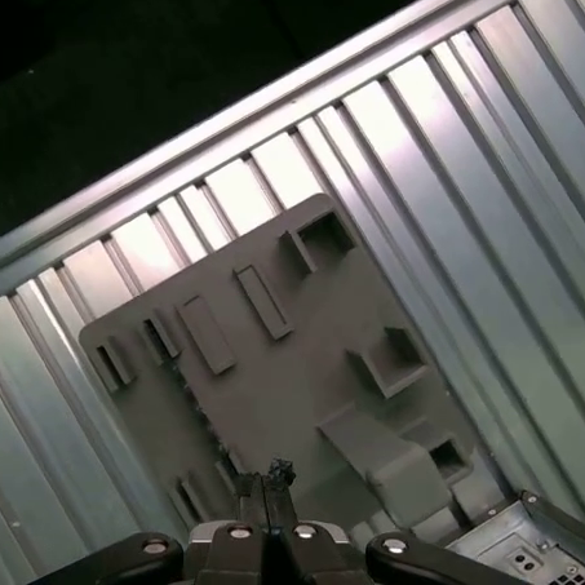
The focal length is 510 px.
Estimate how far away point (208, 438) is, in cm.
36.0
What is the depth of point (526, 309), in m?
0.375
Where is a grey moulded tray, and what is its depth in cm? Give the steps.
Position in the image: (279, 349)
Edge pixels: (203, 260), (355, 524)
Apparent span = sqrt((355 - 203)**2 + (524 - 260)**2) = 305 px
Real span ~ 21.7 cm
Depth = focal length * real span / apparent span = 510 * 21.7 / 305 = 36.3 cm
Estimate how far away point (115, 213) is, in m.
0.375
